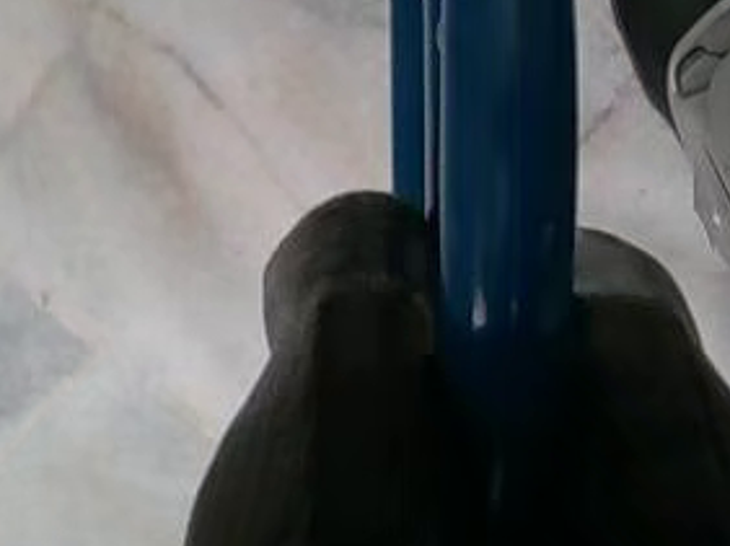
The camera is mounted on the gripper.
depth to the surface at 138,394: 75.0 centimeters
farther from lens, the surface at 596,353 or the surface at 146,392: The surface at 146,392
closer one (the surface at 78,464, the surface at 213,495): The surface at 213,495
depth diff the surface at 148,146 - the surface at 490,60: 61.6 centimeters
